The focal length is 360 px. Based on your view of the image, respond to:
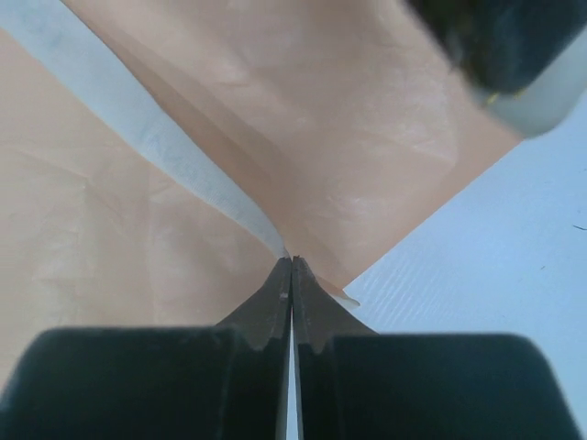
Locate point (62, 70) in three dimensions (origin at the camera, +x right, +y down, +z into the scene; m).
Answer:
(-0.096, -0.064, 0.147)

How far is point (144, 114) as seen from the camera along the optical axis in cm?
15.3

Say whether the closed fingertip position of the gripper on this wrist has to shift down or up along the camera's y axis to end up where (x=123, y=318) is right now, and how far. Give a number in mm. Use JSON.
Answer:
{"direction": "down", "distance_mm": 24}

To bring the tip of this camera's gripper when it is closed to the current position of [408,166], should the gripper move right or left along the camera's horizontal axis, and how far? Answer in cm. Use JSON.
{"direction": "right", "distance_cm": 5.8}

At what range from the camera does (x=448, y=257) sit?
0.731 ft

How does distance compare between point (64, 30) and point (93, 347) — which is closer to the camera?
point (93, 347)

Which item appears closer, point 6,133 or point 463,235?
point 6,133

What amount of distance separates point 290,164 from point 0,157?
4.78 inches

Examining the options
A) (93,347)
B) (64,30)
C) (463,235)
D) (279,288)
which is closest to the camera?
(93,347)

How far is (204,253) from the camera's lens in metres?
0.162

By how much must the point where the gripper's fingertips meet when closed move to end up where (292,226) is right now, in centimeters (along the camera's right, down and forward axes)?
(0.0, -1.7, 2.4)

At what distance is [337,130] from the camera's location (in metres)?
0.167

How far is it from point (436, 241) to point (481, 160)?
0.186 ft

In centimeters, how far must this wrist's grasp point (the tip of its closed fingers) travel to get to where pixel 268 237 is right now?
2.7

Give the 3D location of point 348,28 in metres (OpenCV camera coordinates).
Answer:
(0.024, -0.087, 0.158)

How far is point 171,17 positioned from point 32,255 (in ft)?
0.381

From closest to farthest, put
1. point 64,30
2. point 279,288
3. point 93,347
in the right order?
point 93,347, point 279,288, point 64,30

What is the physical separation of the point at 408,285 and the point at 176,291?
13.9 cm

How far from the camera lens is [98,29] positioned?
145mm

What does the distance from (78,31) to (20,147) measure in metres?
0.053

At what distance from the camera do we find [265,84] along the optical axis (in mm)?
160

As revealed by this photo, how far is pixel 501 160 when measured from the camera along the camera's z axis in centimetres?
21.8

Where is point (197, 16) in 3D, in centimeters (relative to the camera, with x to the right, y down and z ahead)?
(-4.1, -8.8, 14.9)

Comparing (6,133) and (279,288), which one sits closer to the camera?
(279,288)

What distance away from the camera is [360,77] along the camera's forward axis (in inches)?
6.44

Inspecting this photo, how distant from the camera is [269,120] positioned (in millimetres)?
163
